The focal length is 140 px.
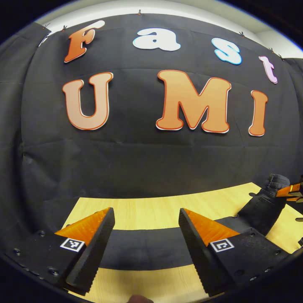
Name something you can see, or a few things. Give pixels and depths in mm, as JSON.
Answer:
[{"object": "light wooden table", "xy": [147, 210], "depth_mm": 590}]

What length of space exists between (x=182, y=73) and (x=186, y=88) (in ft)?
0.286

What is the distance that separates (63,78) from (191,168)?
2.984 ft

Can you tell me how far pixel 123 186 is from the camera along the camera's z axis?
69.7cm

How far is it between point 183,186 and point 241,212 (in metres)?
0.367

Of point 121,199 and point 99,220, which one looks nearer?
point 99,220

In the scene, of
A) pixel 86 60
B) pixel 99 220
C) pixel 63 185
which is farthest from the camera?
pixel 63 185

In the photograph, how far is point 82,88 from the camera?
55.2cm

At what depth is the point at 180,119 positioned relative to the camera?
0.594 metres

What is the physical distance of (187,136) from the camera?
624mm

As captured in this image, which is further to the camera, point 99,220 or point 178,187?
point 178,187

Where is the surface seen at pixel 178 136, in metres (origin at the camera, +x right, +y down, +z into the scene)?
(0.129, -0.080, 0.624)

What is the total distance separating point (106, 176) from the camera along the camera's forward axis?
0.676 m

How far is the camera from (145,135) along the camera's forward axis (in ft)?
2.034

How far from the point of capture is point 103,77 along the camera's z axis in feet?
1.738

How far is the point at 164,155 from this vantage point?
65.1cm

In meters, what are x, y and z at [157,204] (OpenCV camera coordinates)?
(0.035, 0.309, 0.646)

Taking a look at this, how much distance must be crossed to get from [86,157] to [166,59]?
0.686 meters
